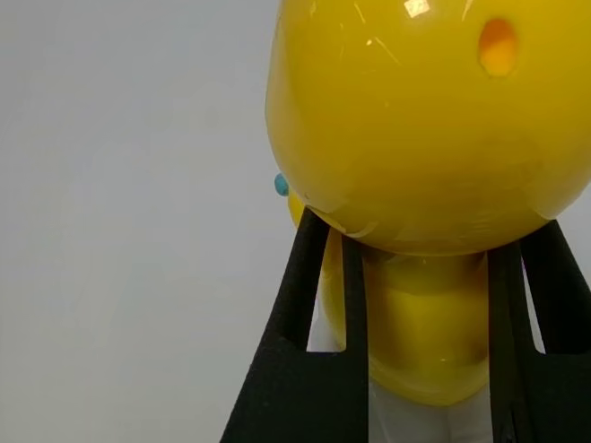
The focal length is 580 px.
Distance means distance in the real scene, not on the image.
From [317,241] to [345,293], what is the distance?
18 millimetres

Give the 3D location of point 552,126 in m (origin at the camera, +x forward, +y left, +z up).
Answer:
(0.072, -0.033, 0.012)

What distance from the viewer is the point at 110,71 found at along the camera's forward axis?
0.397m

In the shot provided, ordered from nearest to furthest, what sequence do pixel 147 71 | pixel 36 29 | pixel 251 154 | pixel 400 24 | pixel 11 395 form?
1. pixel 400 24
2. pixel 11 395
3. pixel 251 154
4. pixel 147 71
5. pixel 36 29

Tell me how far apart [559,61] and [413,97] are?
1.9 centimetres

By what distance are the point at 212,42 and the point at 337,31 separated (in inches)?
14.11

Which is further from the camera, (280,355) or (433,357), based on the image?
(433,357)

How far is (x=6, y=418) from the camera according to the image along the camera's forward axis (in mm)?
232

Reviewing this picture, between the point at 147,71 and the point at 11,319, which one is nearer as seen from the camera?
the point at 11,319

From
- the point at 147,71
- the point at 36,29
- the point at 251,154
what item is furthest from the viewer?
the point at 36,29

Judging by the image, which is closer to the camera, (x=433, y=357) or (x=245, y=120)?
(x=433, y=357)

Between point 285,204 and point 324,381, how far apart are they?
21.9 centimetres

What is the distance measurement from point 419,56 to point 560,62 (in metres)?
0.018

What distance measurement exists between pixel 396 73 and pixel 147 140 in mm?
287

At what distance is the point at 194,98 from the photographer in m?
0.366

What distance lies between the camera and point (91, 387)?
0.777 ft

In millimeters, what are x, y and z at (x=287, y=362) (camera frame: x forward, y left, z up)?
(81, 1, -19)

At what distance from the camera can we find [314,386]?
0.254 feet

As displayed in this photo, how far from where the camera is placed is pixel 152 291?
0.872 feet

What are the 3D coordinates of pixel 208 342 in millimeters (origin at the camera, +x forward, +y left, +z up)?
(245, 34, -49)

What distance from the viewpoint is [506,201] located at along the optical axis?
77 millimetres

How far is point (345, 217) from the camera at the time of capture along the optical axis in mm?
88

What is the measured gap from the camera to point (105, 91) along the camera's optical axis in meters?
0.380
